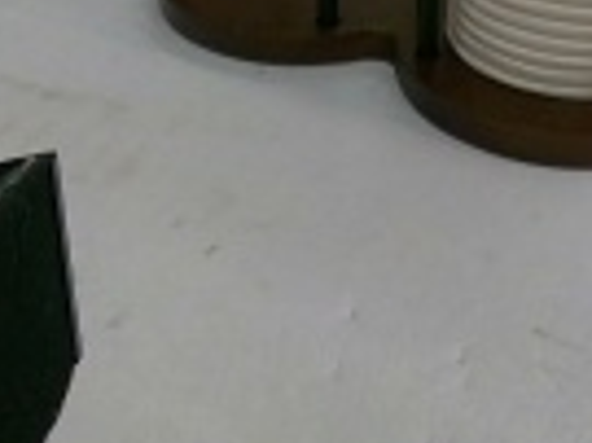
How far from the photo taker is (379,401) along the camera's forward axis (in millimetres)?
204

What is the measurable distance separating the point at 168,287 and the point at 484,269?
0.255ft

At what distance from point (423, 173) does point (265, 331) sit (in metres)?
0.073

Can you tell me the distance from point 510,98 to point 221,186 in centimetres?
8.6

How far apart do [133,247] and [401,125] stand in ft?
0.293

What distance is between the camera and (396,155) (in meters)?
0.272

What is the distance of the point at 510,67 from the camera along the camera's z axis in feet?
0.898

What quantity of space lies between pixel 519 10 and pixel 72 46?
0.152 m

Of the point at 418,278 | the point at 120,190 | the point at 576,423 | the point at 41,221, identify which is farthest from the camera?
the point at 120,190

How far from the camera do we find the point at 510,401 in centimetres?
20.2

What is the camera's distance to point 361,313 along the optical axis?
8.82 inches

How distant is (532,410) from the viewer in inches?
7.87

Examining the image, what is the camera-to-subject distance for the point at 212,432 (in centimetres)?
19.9

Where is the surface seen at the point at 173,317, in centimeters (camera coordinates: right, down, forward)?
(-2.9, 2.3, 22.6)

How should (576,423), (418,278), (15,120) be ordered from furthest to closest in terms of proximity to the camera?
(15,120) > (418,278) > (576,423)

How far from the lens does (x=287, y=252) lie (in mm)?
242

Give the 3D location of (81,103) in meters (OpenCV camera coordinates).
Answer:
(-0.066, -0.036, 0.300)

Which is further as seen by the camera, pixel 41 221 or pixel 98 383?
pixel 98 383

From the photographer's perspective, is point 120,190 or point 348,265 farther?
point 120,190

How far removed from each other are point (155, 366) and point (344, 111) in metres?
0.111

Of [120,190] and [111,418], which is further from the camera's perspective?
[120,190]

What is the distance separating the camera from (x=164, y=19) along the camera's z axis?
0.340 m

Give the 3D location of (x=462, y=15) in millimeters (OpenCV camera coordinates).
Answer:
(49, -60, 280)
